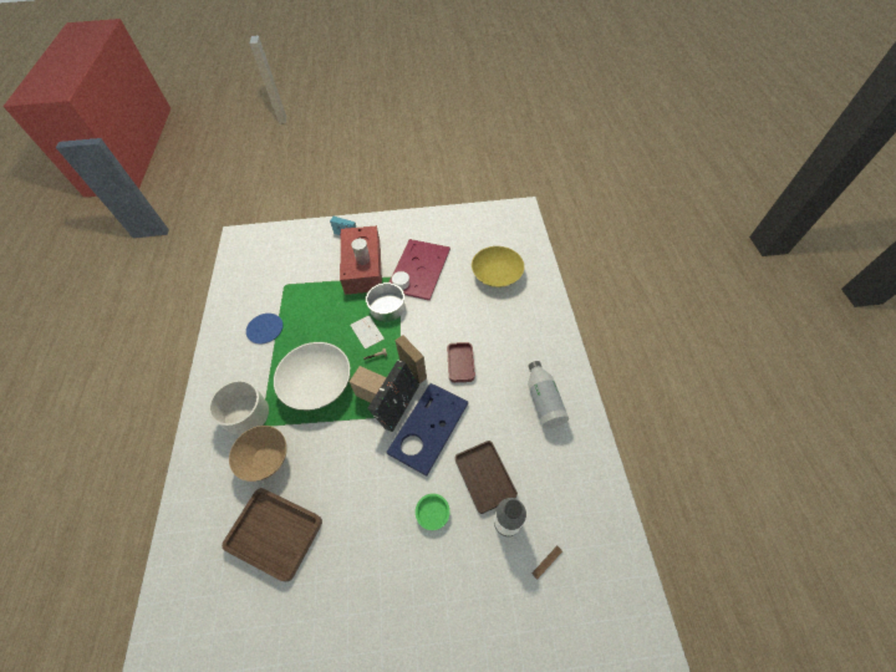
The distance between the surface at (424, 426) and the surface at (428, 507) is 17 cm.
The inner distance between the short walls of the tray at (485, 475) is 12 cm.
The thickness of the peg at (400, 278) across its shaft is 5 cm.
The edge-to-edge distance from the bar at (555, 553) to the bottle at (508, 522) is 7 cm.
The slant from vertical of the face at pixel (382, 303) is 89 degrees.
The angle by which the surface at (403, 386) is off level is 73 degrees.
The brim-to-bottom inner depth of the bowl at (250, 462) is 5 cm.
